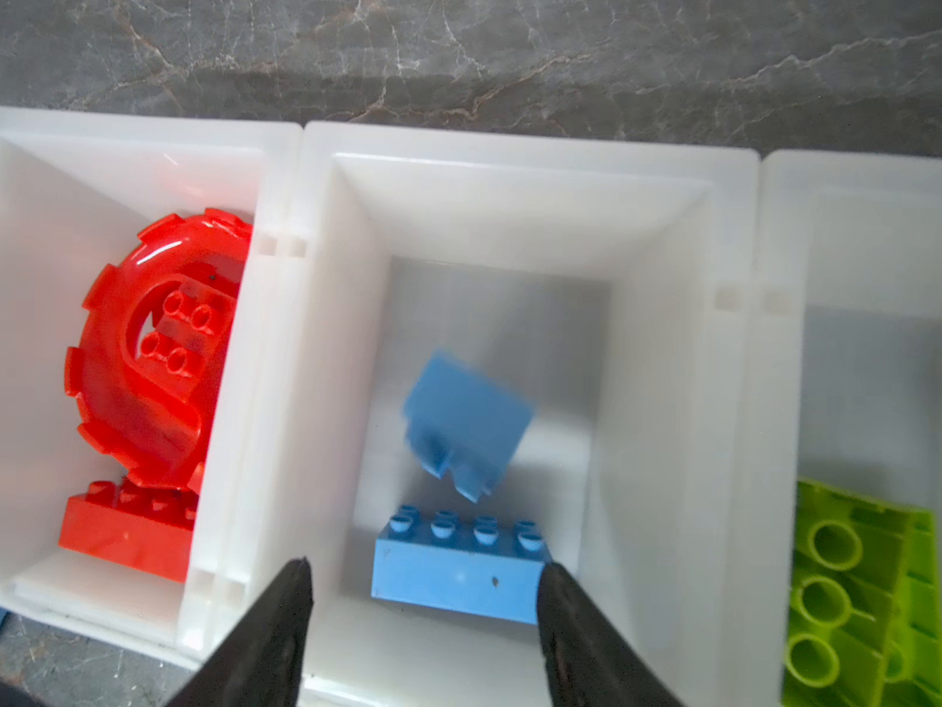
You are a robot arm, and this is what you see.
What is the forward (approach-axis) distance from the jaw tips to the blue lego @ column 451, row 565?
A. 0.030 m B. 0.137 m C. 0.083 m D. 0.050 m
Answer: A
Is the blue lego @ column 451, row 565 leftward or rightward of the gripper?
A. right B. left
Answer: A
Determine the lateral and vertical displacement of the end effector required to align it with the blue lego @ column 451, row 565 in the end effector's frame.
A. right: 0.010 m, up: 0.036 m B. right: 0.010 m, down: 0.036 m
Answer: B
